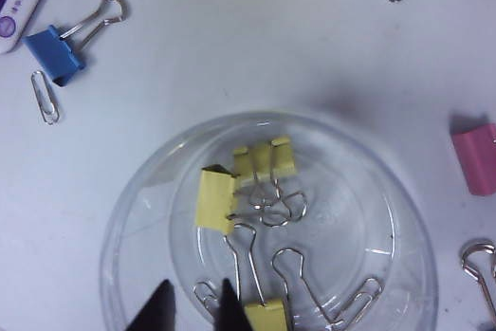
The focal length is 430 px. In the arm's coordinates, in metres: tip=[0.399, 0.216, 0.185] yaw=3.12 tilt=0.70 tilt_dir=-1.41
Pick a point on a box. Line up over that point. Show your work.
Box: pixel (135, 232)
Spot straight below the gripper: (254, 232)
Error right in the picture ≈ -0.055 m
Error up in the picture ≈ -0.002 m
Picture right, in the arm's axes = (cos(yaw), sin(yaw)) = (cos(3.12), sin(3.12)) = (-1.000, 0.022)
Picture up, in the arm's axes = (-sin(yaw), cos(yaw)) = (-0.022, -1.000)
Move = error right · picture right + error up · picture up = -0.055 · (-1.000, 0.022) + (-0.002) · (-0.022, -1.000) = (0.055, 0.001) m
Target = tip + move = (0.399, 0.216) + (0.055, 0.001) = (0.454, 0.217) m
Length of the move = √(0.055² + 0.001²) = 0.055 m
Lined up before moving (within 0.02 m)? 0.055 ≥ 0.02, so no
